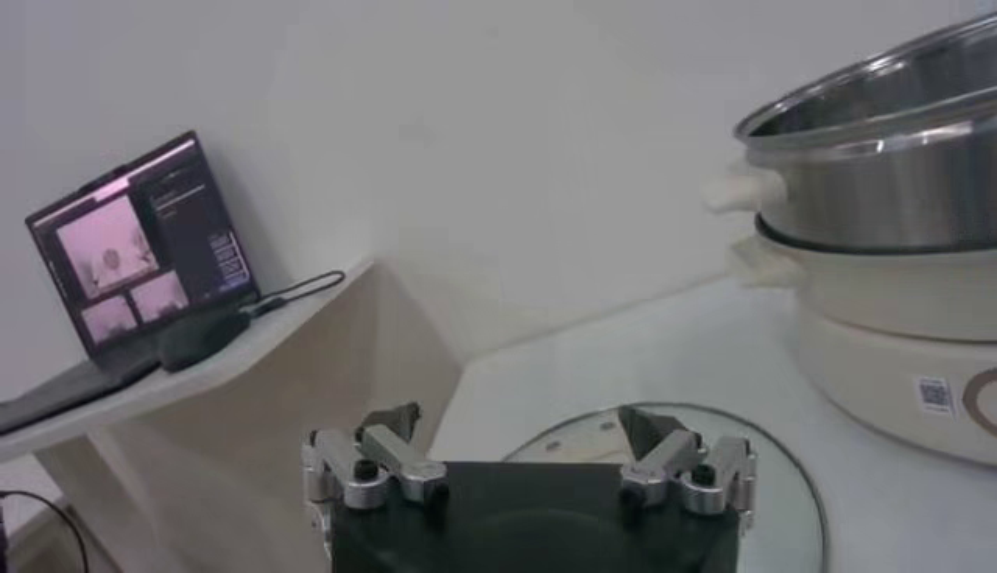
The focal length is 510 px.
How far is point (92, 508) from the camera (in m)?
0.80
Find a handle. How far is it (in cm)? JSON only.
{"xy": [750, 190], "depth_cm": 33.1}
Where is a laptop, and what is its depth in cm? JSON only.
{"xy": [136, 242], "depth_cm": 75.6}
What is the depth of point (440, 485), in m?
0.15
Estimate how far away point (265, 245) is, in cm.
75.7
